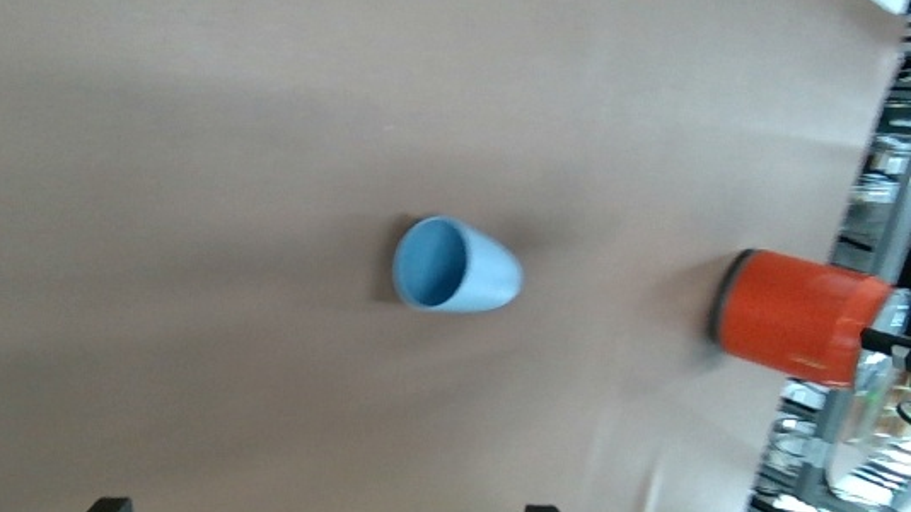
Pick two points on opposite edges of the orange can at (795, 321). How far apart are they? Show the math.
Real span ≈ 16.8 cm
Edge pixels: (779, 370), (815, 263)
Span in pixels = √((815 - 779)² + (370 - 263)²) = 113 px
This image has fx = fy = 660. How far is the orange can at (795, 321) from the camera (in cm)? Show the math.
Depth = focal length · real span / span in pixels = 660 · 16.8 / 113 = 98.1 cm
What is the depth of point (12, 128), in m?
0.367
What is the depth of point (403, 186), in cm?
56.4
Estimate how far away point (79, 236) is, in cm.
40.6
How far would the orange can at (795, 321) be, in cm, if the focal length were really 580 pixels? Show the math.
Depth = focal length · real span / span in pixels = 580 · 16.8 / 113 = 86.2 cm
